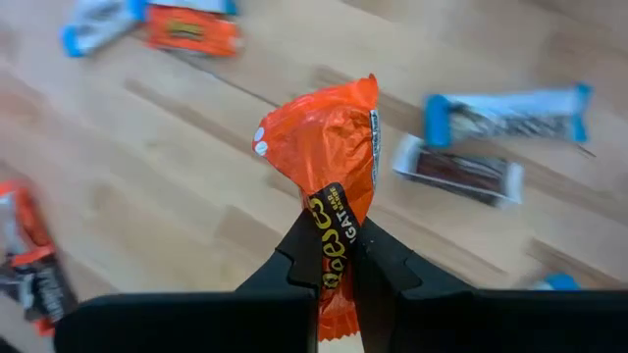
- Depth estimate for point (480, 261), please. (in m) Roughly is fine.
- 0.22 m, roughly.
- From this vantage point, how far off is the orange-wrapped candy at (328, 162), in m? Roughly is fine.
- Depth: 0.09 m.
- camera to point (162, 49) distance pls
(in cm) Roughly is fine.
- About 26 cm from the camera.
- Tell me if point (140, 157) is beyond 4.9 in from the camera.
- yes
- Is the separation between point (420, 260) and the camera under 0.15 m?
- yes
